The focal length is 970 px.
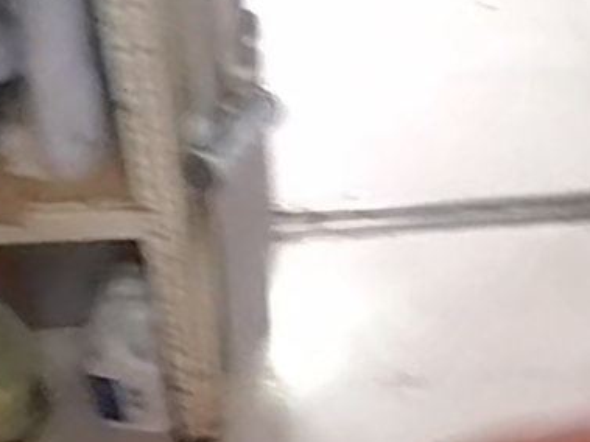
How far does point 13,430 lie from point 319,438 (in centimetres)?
48.5

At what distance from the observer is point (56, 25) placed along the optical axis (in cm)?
109.9

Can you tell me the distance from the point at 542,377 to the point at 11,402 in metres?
0.864

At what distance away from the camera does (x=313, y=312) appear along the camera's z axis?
1747 mm

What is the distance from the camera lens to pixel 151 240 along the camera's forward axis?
1.209 m

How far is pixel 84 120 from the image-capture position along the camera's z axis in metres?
1.160

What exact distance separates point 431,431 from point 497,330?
21.2 cm

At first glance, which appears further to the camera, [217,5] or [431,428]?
[431,428]

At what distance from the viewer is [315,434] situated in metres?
1.637

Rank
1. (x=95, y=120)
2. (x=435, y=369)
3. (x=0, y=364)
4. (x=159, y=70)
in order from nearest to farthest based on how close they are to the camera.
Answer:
1. (x=159, y=70)
2. (x=95, y=120)
3. (x=0, y=364)
4. (x=435, y=369)

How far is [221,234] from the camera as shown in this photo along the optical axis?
1.252m

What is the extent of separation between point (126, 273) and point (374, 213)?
571 millimetres

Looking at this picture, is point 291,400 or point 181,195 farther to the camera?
point 291,400

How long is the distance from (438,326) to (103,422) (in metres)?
0.589

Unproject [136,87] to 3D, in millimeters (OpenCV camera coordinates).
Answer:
(-167, -140, 1025)

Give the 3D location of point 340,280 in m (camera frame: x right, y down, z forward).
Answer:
(0.082, 0.108, 1.773)

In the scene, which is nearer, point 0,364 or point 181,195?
point 181,195

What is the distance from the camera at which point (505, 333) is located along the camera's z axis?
1697 mm

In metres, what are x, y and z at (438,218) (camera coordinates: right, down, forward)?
(0.272, -0.005, 1.843)

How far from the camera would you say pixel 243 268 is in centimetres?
135.1

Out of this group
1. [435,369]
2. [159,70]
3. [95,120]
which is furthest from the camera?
[435,369]

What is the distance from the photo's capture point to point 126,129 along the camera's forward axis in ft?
3.527

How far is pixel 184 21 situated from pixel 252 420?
0.757 m
